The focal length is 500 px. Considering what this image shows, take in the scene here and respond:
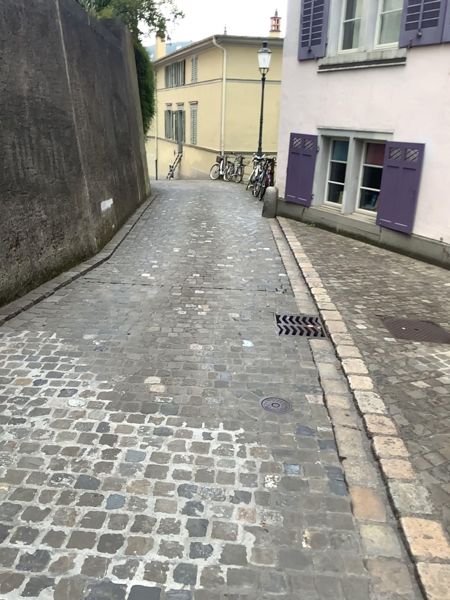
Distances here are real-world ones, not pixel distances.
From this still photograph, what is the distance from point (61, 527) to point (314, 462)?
1125 mm

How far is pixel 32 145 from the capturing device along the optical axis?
4.33 metres

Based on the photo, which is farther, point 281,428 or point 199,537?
point 281,428

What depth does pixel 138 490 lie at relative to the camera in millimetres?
2059

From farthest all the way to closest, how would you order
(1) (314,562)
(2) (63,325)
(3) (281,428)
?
(2) (63,325)
(3) (281,428)
(1) (314,562)

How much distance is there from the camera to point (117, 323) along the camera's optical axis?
12.5ft

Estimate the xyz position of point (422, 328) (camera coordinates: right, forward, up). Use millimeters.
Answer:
(1633, 4098, -287)

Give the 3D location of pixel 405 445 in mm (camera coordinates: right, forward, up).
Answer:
(881, 2412, -738)

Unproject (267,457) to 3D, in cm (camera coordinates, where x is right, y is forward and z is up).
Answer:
(20, 232, -77)

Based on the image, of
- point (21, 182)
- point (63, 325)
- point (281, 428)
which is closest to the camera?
point (281, 428)

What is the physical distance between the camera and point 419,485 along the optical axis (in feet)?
7.00

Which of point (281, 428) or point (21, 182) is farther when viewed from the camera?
point (21, 182)

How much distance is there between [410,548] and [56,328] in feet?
9.04

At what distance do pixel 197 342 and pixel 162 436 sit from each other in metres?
1.18

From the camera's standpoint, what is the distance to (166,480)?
2.13m

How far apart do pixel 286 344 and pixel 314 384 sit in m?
0.61

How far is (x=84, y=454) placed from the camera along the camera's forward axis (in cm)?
226

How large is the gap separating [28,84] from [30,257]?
58.5 inches

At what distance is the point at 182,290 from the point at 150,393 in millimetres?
1941

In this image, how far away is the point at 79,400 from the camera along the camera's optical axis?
2.70 metres

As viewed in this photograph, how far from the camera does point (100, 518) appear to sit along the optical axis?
190 cm

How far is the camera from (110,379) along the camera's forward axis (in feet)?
9.69
